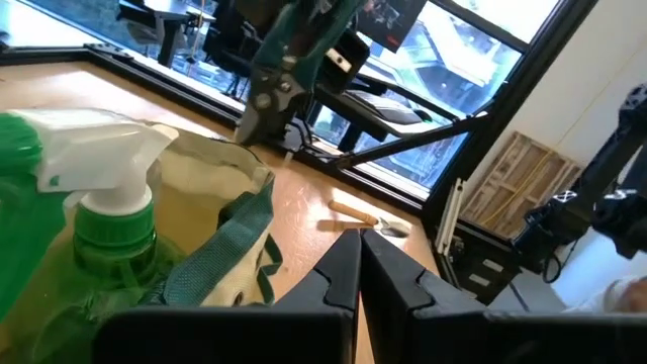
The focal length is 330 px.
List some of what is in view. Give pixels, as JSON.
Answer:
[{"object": "spray bottle", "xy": [76, 217]}]

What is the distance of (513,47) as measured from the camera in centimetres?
299.6

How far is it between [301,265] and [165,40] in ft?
7.238

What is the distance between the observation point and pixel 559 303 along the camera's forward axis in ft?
9.263

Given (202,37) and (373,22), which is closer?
(373,22)

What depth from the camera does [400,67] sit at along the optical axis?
3237mm

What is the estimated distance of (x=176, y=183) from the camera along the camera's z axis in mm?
234

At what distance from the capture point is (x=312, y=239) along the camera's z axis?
45.2cm

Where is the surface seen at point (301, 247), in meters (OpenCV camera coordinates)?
(-0.032, 0.080, 0.425)

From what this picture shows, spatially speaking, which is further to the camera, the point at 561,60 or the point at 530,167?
the point at 530,167

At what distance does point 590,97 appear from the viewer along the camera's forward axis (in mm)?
2637

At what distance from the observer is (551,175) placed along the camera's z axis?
315.0 cm

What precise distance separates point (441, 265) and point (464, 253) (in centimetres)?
17.6

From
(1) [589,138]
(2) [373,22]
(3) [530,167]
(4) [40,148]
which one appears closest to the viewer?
(4) [40,148]

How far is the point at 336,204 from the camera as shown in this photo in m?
0.530

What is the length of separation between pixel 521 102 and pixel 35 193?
0.648 meters

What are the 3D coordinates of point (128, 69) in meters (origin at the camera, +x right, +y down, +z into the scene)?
(-0.377, -0.222, 0.619)

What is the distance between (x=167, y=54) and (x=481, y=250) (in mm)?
2208
